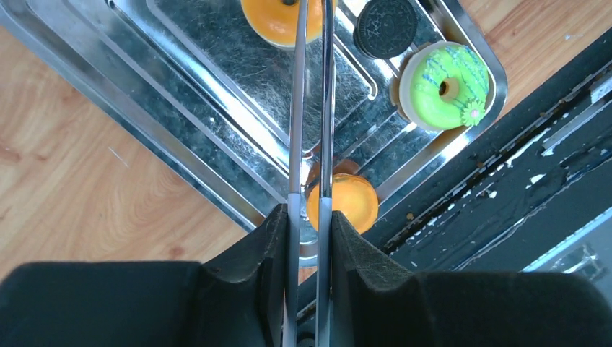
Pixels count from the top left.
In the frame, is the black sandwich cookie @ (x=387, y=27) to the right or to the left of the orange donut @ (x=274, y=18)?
right
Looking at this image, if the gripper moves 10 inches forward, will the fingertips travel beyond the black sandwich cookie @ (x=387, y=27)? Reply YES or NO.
YES.
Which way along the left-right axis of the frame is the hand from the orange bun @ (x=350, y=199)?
left
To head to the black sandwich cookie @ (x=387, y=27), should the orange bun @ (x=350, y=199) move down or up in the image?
up
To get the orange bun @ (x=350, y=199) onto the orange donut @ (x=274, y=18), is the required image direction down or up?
up
